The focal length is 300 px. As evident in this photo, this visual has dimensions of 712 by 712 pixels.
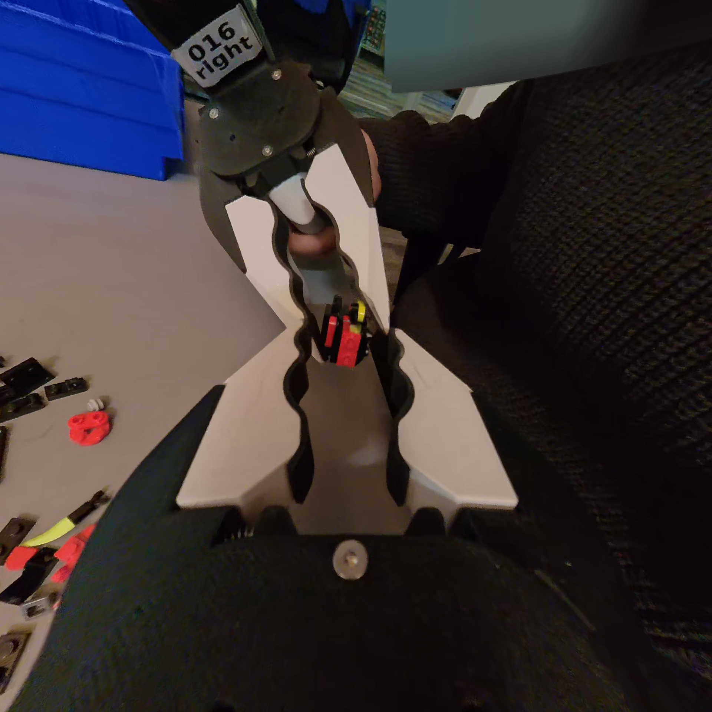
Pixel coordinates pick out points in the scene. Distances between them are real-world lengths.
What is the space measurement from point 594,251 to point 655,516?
112 millimetres

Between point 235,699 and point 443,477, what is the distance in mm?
49

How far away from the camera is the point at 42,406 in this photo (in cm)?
15.5

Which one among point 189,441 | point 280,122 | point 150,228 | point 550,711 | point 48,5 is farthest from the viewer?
point 48,5

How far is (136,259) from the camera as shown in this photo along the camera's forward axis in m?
0.233

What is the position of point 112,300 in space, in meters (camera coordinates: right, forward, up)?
(-0.168, 0.205, 0.038)

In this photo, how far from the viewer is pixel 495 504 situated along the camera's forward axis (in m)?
0.063

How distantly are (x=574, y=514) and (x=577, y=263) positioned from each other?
0.415 feet

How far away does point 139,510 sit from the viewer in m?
0.061

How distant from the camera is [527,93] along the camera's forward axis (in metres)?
0.259

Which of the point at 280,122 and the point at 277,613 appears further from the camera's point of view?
the point at 280,122

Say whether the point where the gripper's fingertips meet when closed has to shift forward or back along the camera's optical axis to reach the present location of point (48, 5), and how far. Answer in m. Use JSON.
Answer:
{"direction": "forward", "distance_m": 0.148}

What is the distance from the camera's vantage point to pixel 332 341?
137mm

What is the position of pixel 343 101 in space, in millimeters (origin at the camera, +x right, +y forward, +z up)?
(-140, 3257, 2776)

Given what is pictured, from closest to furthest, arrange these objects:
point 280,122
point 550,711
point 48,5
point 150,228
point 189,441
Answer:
1. point 550,711
2. point 189,441
3. point 280,122
4. point 150,228
5. point 48,5

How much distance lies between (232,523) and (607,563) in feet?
0.231

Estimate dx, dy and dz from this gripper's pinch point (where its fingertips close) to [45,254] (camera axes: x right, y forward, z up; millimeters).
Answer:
(-217, 56, 57)

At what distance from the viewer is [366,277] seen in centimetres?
14.8

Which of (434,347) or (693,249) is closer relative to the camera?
(693,249)

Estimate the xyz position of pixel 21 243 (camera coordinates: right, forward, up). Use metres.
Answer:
(-0.233, 0.208, 0.079)

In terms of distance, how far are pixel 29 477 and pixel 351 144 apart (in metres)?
0.224

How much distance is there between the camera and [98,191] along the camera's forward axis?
0.859 feet

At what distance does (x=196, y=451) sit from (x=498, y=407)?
6.44 inches

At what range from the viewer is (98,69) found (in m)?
0.221

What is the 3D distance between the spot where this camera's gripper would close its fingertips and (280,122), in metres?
0.117

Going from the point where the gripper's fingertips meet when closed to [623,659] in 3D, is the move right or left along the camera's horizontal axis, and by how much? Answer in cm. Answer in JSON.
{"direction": "right", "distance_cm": 3.9}

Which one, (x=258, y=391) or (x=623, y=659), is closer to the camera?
(x=623, y=659)
